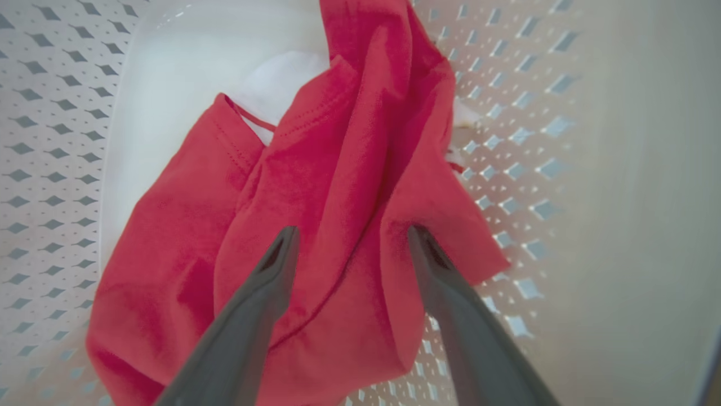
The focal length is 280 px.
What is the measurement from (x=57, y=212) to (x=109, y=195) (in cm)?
3.0

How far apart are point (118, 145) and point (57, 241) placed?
65 millimetres

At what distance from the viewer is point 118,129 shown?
0.546 feet

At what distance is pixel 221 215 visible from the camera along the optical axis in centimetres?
16.1

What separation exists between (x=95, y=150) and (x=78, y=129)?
0.016 m

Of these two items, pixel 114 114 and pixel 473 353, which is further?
pixel 114 114

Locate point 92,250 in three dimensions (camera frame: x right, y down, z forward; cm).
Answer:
(-17.0, 3.4, 16.6)

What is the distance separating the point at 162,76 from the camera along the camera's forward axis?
0.168 metres

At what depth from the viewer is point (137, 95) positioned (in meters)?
0.167

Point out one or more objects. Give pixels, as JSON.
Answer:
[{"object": "red clothing", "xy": [344, 170]}]

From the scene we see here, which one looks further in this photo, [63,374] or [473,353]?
[63,374]

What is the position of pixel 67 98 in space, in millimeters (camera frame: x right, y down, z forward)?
(-152, -51, 133)

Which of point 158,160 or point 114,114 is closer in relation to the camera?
point 114,114

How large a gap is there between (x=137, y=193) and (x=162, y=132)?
0.148ft

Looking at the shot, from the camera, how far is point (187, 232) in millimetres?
159

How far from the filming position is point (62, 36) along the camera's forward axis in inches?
4.50

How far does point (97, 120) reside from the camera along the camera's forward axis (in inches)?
6.03

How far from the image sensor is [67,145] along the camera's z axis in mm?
141
